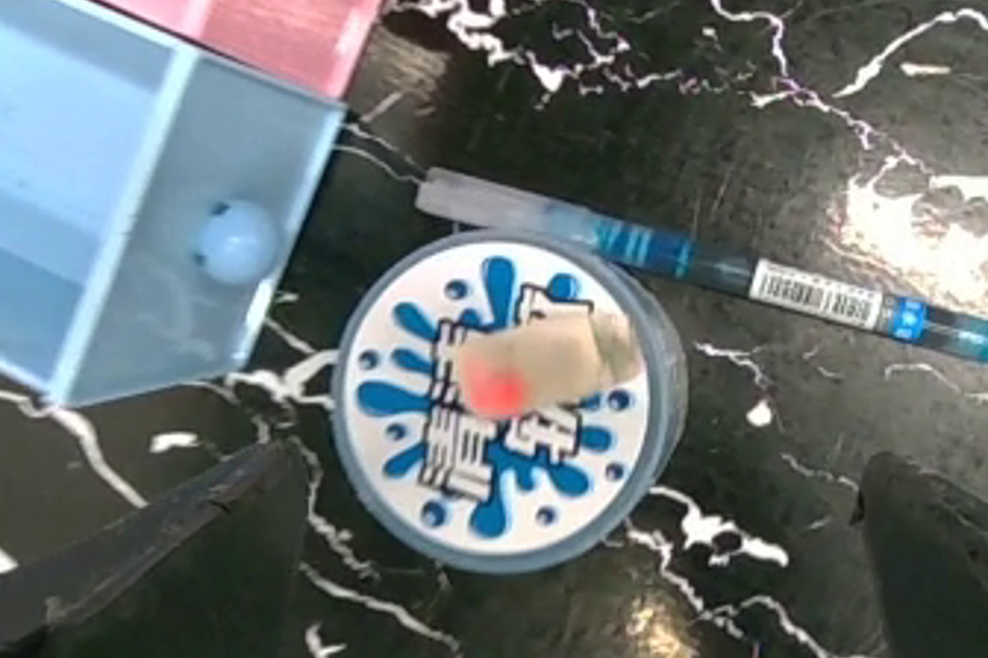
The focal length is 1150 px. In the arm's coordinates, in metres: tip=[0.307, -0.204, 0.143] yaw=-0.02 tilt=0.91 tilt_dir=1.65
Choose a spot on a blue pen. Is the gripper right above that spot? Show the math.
Blue pen: at (460, 198)
Spot straight below the gripper: (630, 444)
Error right in the picture ≈ -0.047 m
Error up in the picture ≈ 0.054 m
Picture right, in the arm's axes = (cos(yaw), sin(yaw)) = (cos(-0.02), sin(-0.02)) = (1.000, -0.020)
Picture up, in the arm's axes = (-sin(yaw), cos(yaw)) = (0.020, 1.000)
Move = error right * picture right + error up * picture up = -0.047 * (1.000, -0.020) + 0.054 * (0.020, 1.000) = (-0.046, 0.055) m
Goal = tip + move = (0.307, -0.204) + (-0.046, 0.055) = (0.261, -0.149) m
Distance to move = sqrt((-0.046)^2 + 0.055^2) = 0.072 m
Lined up (within 0.02 m)? 0.072 >= 0.02, so no
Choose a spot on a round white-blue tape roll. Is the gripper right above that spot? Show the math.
Round white-blue tape roll: at (492, 497)
Spot straight below the gripper: (630, 444)
Error right in the picture ≈ -0.026 m
Error up in the picture ≈ -0.011 m
Picture right, in the arm's axes = (cos(yaw), sin(yaw)) = (cos(-0.02), sin(-0.02)) = (1.000, -0.020)
Picture up, in the arm's axes = (-sin(yaw), cos(yaw)) = (0.020, 1.000)
Move = error right * picture right + error up * picture up = -0.026 * (1.000, -0.020) + (-0.011) * (0.020, 1.000) = (-0.026, -0.010) m
Goal = tip + move = (0.307, -0.204) + (-0.026, -0.010) = (0.281, -0.214) m
Distance to move = sqrt((-0.026)^2 + (-0.010)^2) = 0.028 m
Lined up (within 0.02 m)? 0.028 >= 0.02, so no
